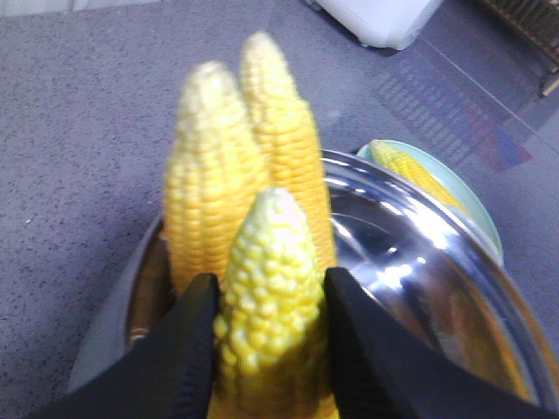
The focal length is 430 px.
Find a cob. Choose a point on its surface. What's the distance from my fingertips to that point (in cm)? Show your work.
Where the fingertips would meet: pixel (270, 300), depth ≈ 12.0 cm
Cob: pixel (271, 325), depth ≈ 9.2 cm
Forward = object depth − fingertip depth = 9.2 − 12.0 = -2.8 cm
Right of the fingertips ≈ 0.0 cm
Down from the fingertips ≈ -0.2 cm
Straight-line distance = √(forward² + right² + down²) = √((-2.8)² + 0.0² + (-0.2)²) = 2.8 cm
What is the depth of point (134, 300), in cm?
16.1
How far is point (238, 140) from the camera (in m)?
0.141
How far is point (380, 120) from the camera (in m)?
0.611
